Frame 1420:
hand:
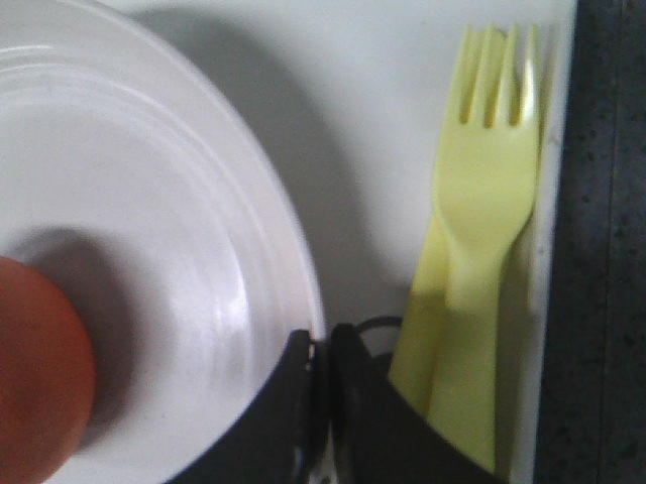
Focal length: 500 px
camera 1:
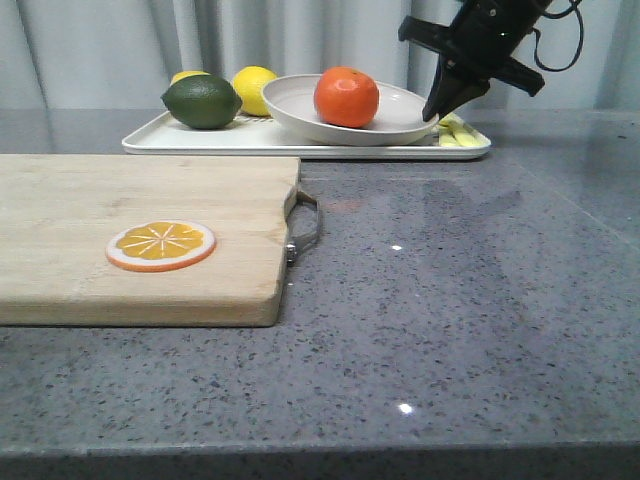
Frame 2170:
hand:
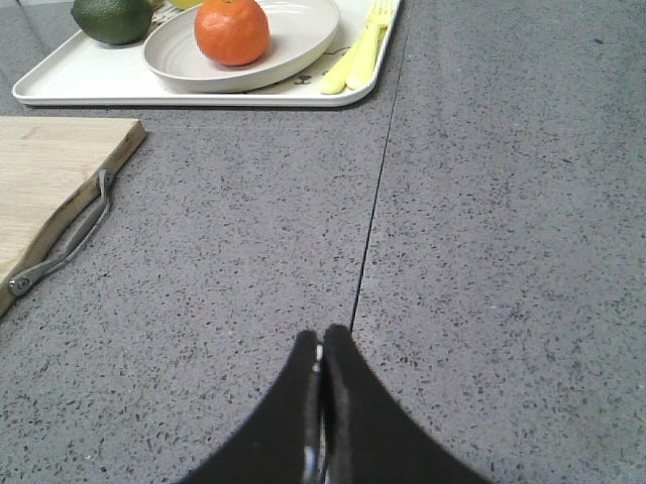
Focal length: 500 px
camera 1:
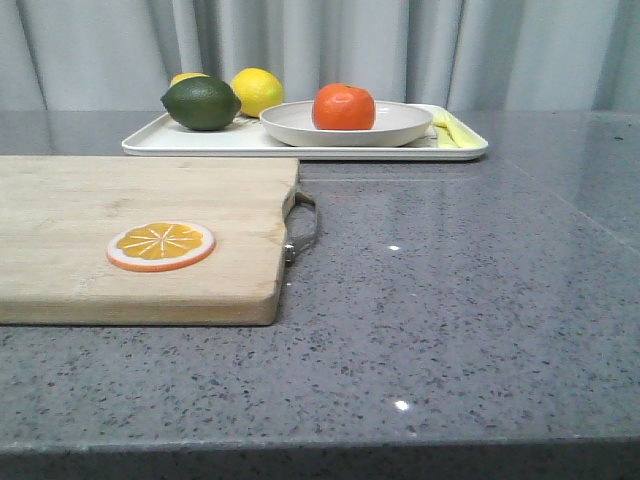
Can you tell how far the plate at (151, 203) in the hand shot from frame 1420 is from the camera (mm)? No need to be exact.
155 millimeters.
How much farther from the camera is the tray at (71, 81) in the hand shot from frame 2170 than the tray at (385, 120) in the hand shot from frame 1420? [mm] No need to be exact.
385 millimeters.
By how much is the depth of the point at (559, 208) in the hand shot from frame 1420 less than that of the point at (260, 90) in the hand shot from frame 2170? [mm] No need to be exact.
334 millimeters.
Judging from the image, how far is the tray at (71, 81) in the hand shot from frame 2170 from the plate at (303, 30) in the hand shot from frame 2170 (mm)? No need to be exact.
255 millimeters.
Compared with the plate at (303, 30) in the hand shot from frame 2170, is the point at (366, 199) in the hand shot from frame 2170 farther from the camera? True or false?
False.
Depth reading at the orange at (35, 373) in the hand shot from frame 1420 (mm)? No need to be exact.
133 millimeters.
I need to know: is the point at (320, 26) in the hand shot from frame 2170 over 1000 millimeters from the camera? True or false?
False.
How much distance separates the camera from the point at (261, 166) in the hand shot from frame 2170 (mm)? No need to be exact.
387 millimeters.
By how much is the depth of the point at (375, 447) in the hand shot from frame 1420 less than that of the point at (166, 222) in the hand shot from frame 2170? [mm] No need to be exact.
288 millimeters.
